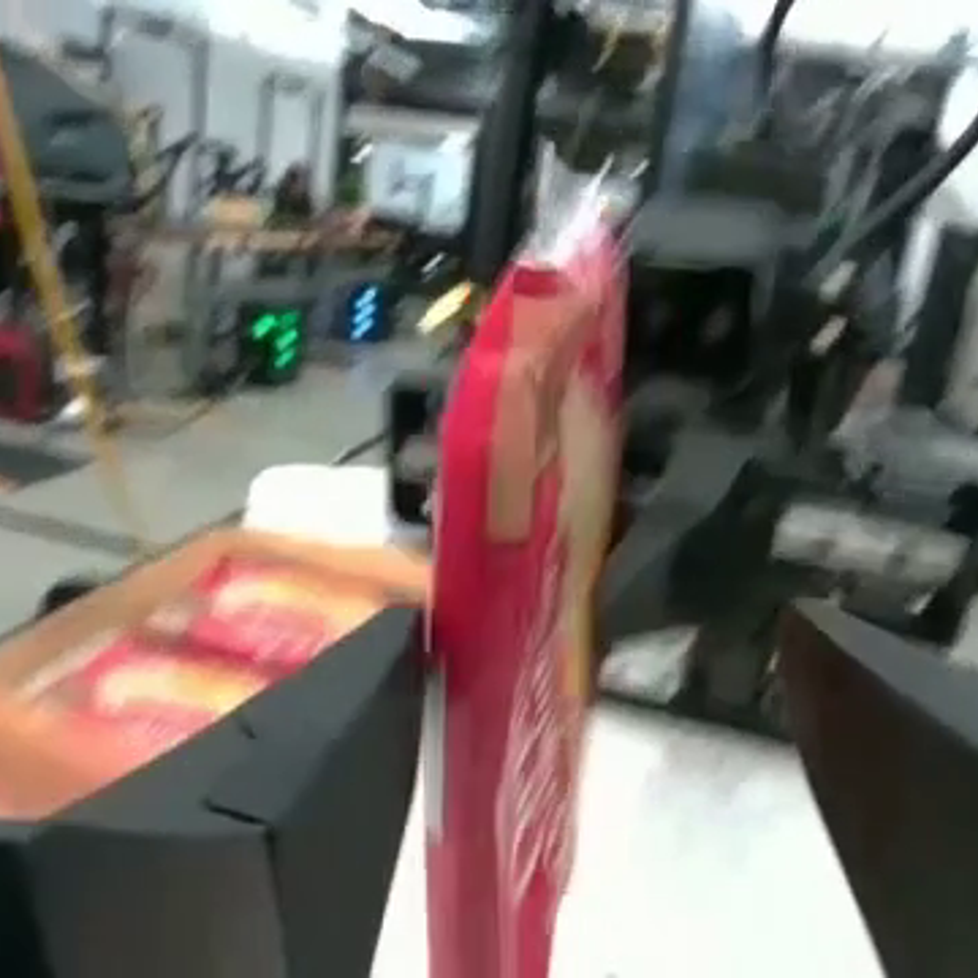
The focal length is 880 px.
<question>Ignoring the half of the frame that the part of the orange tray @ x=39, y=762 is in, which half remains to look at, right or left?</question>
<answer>Right</answer>
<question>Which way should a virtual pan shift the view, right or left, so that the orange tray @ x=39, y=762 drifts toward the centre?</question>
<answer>Left</answer>
